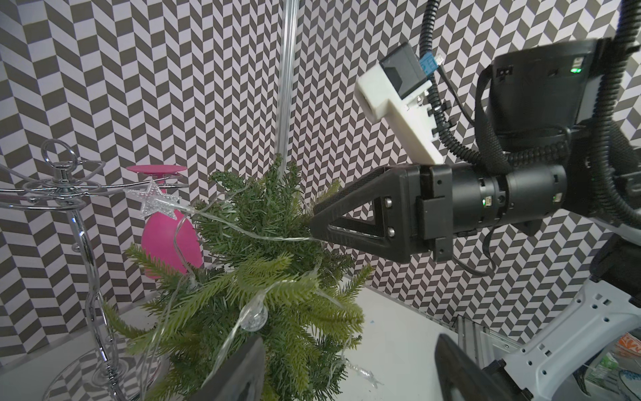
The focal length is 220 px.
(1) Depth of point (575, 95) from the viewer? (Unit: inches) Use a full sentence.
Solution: Along the camera's viewing axis, point (575, 95) is 5.8 in out.
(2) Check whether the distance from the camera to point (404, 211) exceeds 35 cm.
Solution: no
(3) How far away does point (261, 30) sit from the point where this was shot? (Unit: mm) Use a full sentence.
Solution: The distance between the lens and point (261, 30) is 617 mm.
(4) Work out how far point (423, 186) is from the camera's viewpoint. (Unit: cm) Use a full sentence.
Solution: In camera coordinates, point (423, 186) has a depth of 15.4 cm.
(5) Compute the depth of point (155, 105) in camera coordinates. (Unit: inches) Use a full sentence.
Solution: The depth of point (155, 105) is 18.2 in.
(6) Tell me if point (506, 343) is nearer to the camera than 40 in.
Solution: yes
